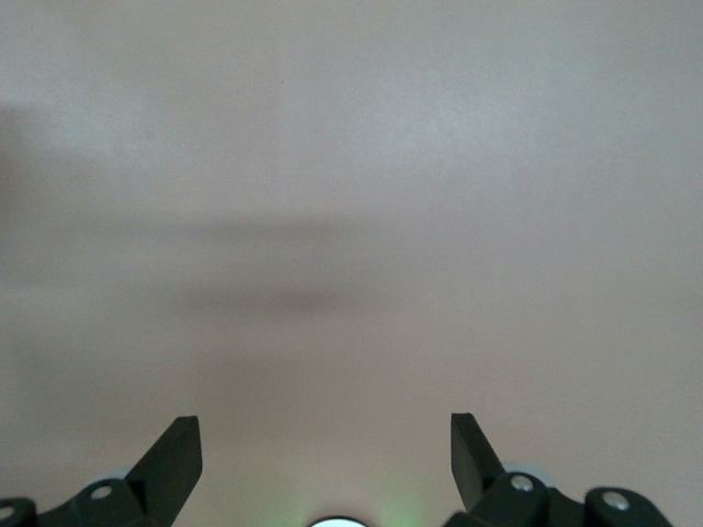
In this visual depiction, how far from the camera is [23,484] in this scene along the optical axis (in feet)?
2.30

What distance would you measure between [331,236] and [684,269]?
484 mm

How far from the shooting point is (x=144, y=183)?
1.901 ft

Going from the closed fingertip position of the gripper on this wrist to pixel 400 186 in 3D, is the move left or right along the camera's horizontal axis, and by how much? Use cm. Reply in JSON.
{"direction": "right", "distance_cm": 7.2}

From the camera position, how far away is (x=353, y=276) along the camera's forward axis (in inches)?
23.58

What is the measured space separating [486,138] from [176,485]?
0.53 metres

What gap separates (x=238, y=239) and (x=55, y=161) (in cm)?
27.1

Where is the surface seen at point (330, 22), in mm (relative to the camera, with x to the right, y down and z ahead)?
(-30, -299, 519)

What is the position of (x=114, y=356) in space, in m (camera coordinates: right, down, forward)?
(-0.366, 0.139, 0.644)

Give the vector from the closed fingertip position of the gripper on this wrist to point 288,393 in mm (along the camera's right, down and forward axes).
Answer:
(-90, 136, 484)

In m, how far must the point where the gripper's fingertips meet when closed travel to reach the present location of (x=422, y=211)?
0.44

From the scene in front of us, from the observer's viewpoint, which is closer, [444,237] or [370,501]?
[444,237]

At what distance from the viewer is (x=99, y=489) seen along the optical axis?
4.06 inches

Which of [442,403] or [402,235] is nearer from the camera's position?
[402,235]

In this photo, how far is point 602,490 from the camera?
10.3 cm

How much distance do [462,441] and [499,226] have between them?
484mm

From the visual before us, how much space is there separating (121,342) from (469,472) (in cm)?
64.5

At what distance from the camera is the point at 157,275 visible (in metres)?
0.61

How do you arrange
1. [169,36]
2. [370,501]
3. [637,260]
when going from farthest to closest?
[370,501] > [637,260] > [169,36]

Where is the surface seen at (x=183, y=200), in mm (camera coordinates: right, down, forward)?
(-234, -89, 583)

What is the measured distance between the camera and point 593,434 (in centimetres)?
64.1

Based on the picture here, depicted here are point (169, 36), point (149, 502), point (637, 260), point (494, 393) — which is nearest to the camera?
point (149, 502)

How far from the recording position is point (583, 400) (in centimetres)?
62.8

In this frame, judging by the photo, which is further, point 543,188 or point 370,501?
point 370,501

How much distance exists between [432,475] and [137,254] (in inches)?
22.14

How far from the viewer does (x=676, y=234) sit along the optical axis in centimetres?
56.2

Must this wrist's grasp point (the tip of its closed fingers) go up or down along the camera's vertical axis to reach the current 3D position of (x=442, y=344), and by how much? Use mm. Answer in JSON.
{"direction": "down", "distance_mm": 55}
